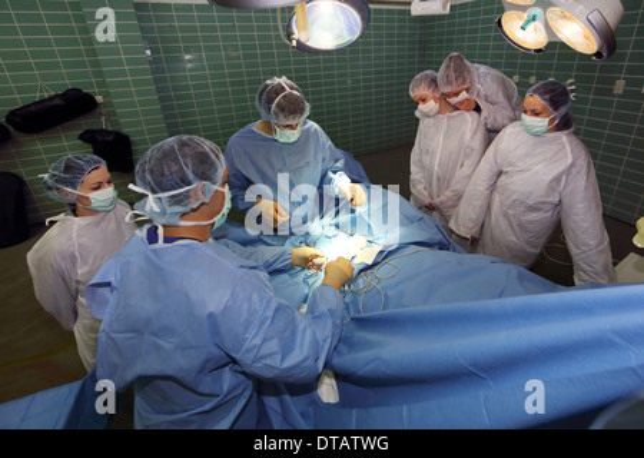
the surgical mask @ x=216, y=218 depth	106.0 centimeters
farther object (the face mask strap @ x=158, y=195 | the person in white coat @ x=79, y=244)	The person in white coat
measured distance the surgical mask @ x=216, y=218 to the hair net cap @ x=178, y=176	14.8 centimeters
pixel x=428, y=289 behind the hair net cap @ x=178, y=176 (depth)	38.5 centimeters
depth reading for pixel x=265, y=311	91.0 centimeters
